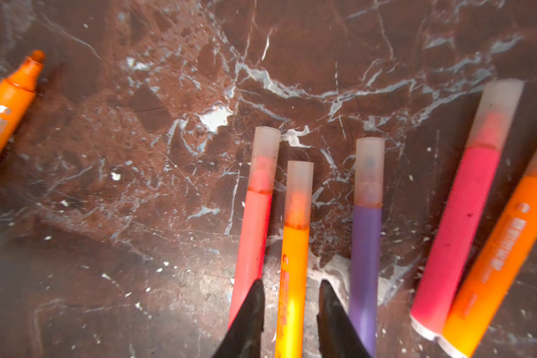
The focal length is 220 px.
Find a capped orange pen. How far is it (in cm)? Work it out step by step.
Pixel: (293, 244)
Endpoints: (281, 259), (307, 260)
Size in pixels = √((307 − 281)² + (260 − 259)²) = 26 px
Real size ≈ 1.5 cm
Depth = focal length × real size ÷ size in pixels = 220 × 1.5 ÷ 26 = 12.7 cm
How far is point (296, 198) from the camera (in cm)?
12.5
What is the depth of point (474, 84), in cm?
12.7
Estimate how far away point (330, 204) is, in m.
0.13
